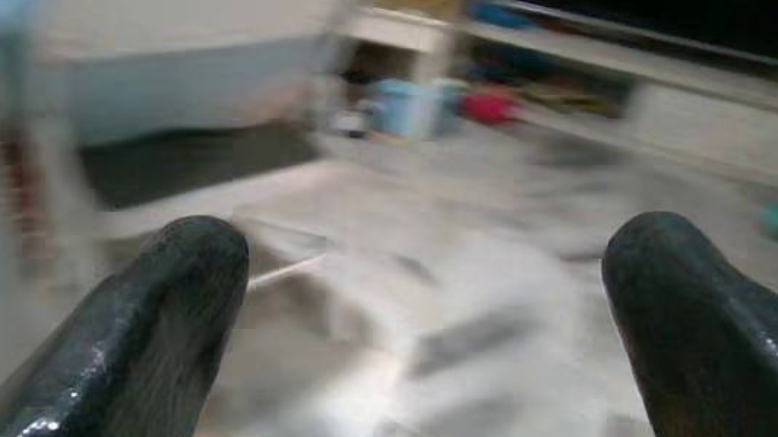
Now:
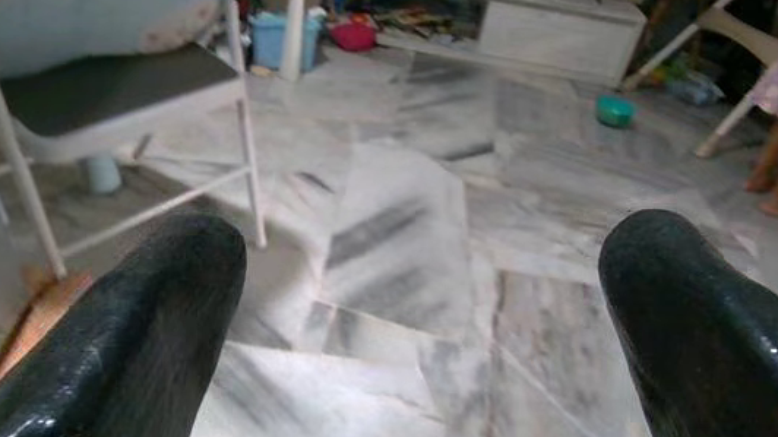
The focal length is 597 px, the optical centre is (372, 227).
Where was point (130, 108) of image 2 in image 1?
[201, 187]
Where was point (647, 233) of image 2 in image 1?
on the gripper
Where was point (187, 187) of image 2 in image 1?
[279, 261]
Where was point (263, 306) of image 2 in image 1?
[329, 414]
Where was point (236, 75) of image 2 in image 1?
[327, 156]
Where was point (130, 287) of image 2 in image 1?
on the gripper
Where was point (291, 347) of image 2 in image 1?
out of view
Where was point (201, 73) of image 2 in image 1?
[289, 152]
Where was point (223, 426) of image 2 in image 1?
out of view
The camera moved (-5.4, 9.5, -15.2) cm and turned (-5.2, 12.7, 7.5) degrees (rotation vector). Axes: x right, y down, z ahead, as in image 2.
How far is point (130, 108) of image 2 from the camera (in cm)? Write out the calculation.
Match in image 1: (201, 187)
Lens distortion: small
With the camera's turn undone = (201, 187) rotated by (5.2, -12.7, -7.5) degrees = (35, 160)
Shift in x = 35 - 130 = -95 px
Pixels from centre = 35 - 372 = -337 px
Depth = (focal length × move right - pixels from centre × move ahead) / shift = (597 × (-5.4) - (-337) × (-15.2)) / (-95) = (-3223.8 - 5122.4) / (-95) = -8346.2 / (-95) = 87.9 cm
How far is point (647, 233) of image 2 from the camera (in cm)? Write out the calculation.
Match in image 1: it moves with the camera, so can't triangulate
Depth ≈ 9.4 cm
